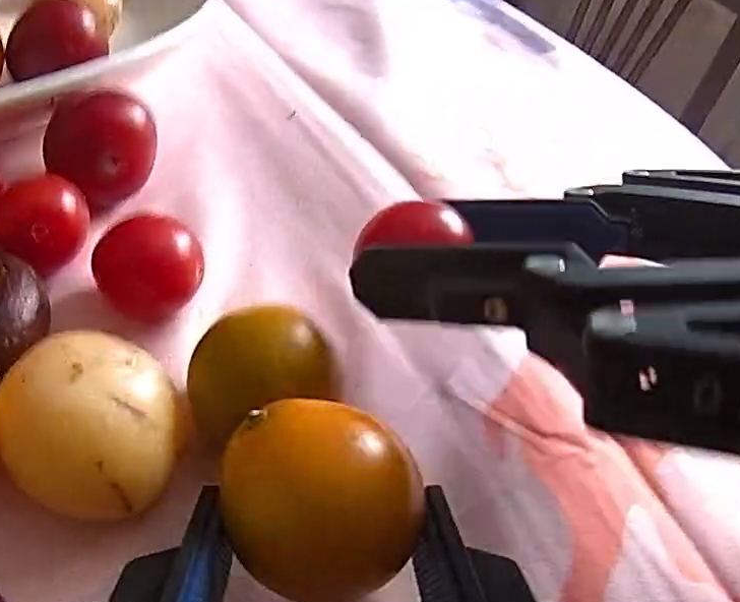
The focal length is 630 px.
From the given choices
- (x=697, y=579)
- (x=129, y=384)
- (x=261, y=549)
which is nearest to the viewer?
(x=261, y=549)

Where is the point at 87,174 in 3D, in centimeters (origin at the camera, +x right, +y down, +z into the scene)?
(-8.4, -4.0, 17.3)

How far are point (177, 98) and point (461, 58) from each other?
0.572ft

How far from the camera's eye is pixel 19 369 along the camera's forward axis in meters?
0.11

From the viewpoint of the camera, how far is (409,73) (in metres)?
0.31

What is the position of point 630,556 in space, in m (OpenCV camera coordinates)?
(0.071, 0.067, 0.147)

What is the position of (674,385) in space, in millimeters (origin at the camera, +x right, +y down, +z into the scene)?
(45, 12, 83)

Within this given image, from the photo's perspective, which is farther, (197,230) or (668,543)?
(197,230)

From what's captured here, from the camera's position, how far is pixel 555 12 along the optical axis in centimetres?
102.0

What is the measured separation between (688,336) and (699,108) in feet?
2.82

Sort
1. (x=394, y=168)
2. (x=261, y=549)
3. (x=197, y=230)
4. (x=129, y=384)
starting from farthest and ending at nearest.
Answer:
(x=394, y=168), (x=197, y=230), (x=129, y=384), (x=261, y=549)

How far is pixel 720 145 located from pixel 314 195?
1340 millimetres

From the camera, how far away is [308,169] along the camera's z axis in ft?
0.75

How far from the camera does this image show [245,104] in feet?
0.83

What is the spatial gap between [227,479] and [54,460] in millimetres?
35

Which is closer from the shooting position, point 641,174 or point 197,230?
point 641,174

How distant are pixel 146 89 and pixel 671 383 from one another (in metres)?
0.23

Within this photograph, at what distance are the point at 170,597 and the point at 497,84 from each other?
319 mm

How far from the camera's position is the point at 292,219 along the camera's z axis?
20.8 cm

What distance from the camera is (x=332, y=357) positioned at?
0.462ft

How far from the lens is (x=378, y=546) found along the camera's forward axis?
0.10 metres

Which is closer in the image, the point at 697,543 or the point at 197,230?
the point at 697,543

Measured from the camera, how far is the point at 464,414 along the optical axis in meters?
0.17
